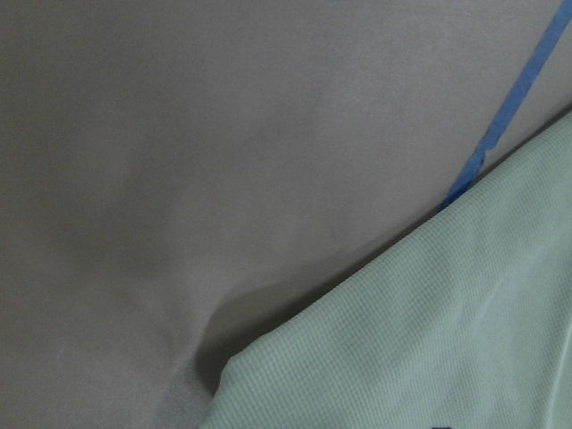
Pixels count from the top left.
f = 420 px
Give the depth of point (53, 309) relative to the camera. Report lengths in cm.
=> 15.2 cm
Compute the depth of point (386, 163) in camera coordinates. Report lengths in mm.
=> 189 mm
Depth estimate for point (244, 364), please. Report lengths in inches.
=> 6.4 in
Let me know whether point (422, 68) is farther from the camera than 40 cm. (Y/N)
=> N
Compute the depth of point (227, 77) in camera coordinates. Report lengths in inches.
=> 6.3 in
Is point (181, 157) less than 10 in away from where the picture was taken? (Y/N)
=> Y
